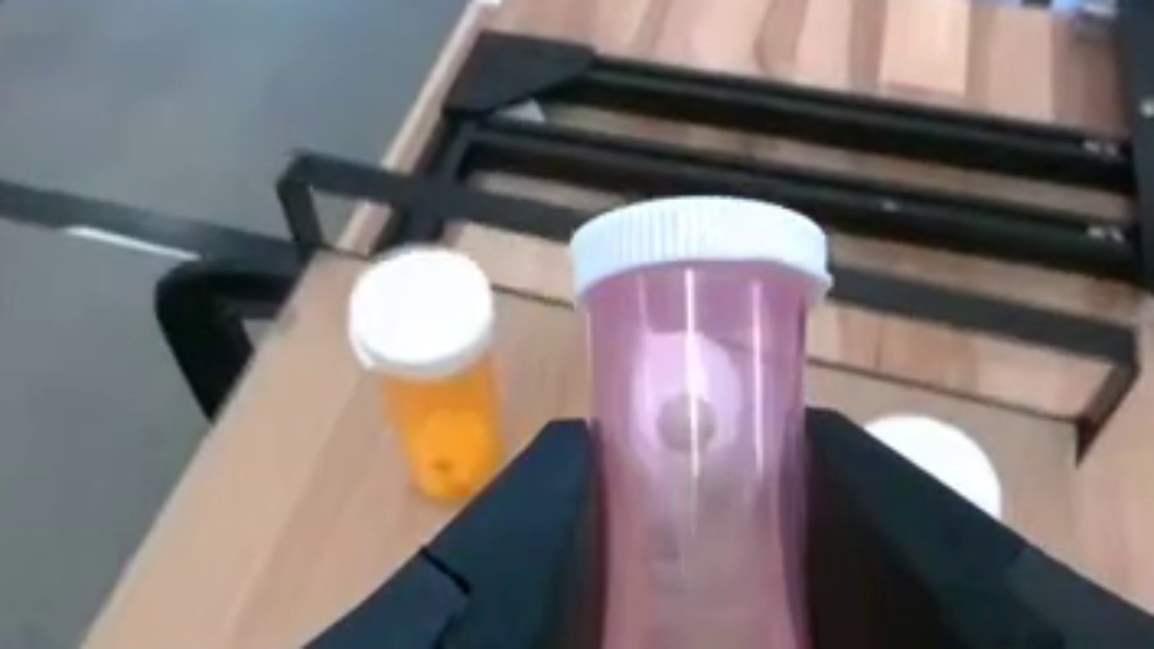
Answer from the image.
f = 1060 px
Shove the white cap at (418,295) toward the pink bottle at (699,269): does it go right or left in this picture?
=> right
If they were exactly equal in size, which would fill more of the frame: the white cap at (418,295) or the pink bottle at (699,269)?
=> the pink bottle
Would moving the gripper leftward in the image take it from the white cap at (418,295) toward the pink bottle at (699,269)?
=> no
